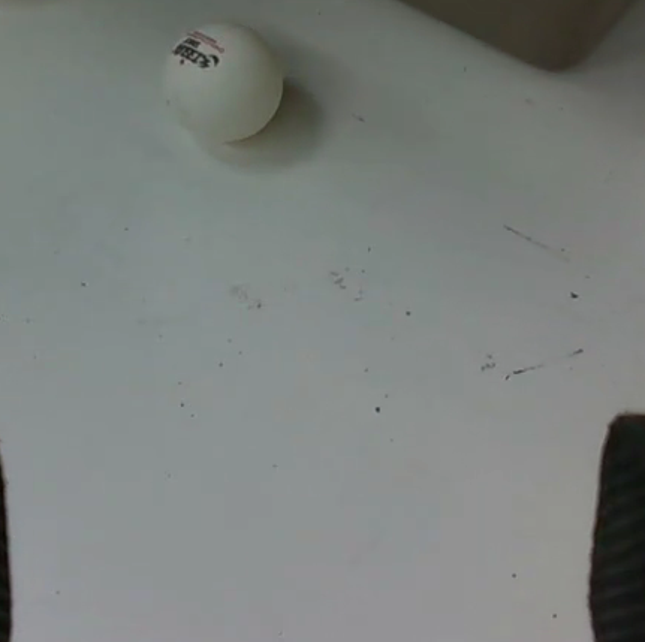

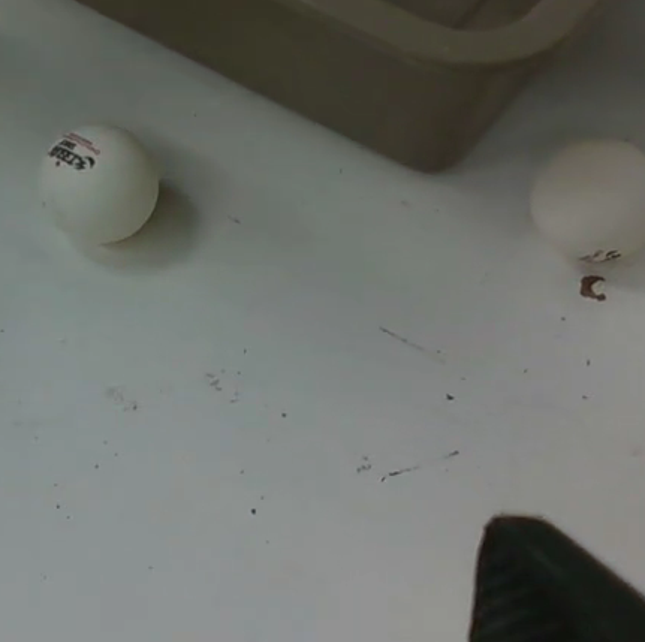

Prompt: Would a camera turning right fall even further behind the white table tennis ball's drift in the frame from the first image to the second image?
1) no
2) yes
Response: 2) yes

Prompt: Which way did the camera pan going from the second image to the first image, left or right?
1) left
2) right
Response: 1) left

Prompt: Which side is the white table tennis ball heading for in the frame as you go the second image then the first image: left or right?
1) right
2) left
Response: 1) right

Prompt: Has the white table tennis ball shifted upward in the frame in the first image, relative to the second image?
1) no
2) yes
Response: 2) yes

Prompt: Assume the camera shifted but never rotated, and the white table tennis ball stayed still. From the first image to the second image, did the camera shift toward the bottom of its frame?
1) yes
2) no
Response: 2) no

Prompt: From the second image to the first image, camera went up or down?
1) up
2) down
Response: 2) down

